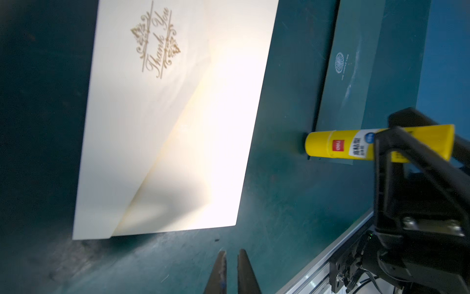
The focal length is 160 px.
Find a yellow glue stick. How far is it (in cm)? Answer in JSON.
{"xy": [332, 144], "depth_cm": 16.0}
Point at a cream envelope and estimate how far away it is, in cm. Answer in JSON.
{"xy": [188, 194], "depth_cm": 12.2}
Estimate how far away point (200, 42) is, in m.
0.109
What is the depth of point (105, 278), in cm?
10.3
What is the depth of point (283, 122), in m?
0.162
